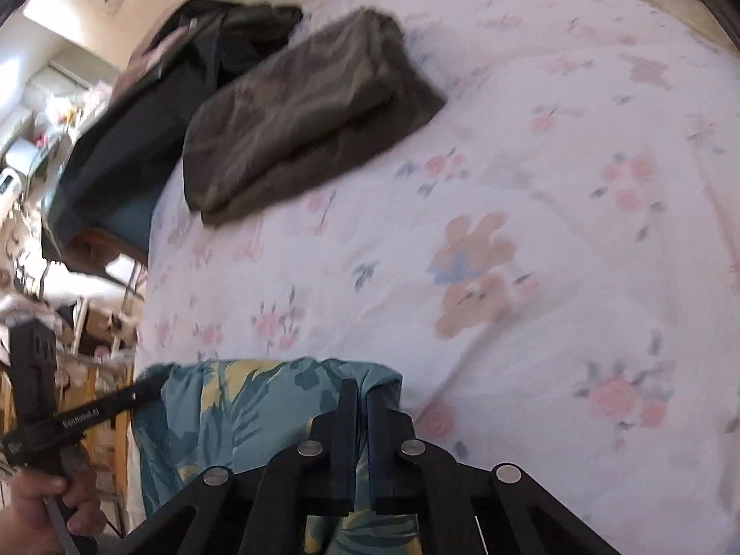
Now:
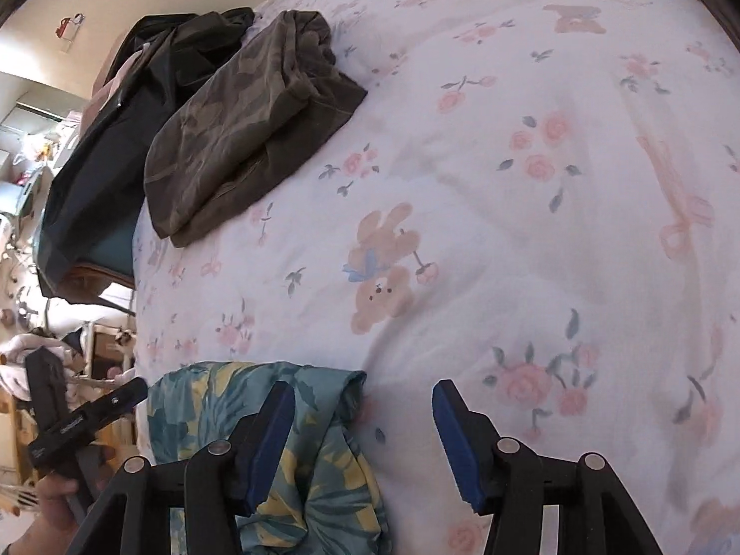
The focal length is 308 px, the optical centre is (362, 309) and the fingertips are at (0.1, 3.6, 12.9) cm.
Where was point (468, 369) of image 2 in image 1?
[562, 381]
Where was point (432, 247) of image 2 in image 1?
[529, 259]
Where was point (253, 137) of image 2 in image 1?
[327, 119]
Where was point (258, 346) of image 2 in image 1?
[307, 341]
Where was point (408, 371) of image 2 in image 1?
[500, 381]
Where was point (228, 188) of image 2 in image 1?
[284, 169]
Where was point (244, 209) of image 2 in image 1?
[296, 195]
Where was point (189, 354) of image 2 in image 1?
[211, 342]
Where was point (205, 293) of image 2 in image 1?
[239, 278]
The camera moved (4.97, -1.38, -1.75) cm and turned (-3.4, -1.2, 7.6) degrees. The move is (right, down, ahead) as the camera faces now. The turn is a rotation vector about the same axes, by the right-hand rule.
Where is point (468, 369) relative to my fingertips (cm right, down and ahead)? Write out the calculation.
In image 1: (562, 381)
Lens distortion: too large to triangulate
Depth ≈ 13.5 cm
Right of the camera ≈ 4.9 cm
Down from the camera ≈ 2.7 cm
Offset = (right, down, depth) − fingertips = (4.9, 2.7, 13.5) − (0.1, 3.6, 12.9) = (4.8, -0.9, 0.6) cm
Would closing now pinch that exact spot? maybe
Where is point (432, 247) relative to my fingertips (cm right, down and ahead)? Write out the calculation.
In image 1: (529, 259)
Lens distortion: too large to triangulate
Depth ≈ 15.8 cm
Right of the camera ≈ 3.7 cm
Down from the camera ≈ -3.3 cm
Offset = (right, down, depth) − fingertips = (3.7, -3.3, 15.8) − (0.1, 3.6, 12.9) = (3.6, -6.9, 2.9) cm
Would closing now pinch that exact spot? no
